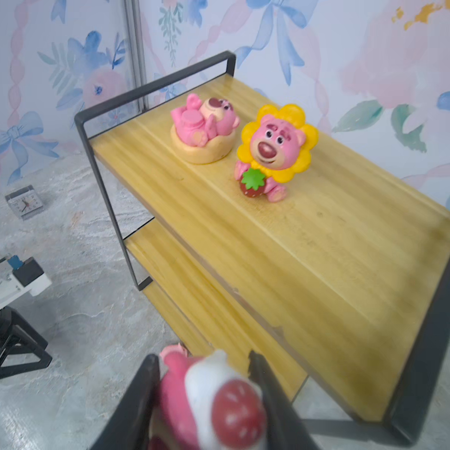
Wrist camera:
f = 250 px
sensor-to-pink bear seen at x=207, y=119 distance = 21.9 cm
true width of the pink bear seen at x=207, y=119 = 5.4 cm
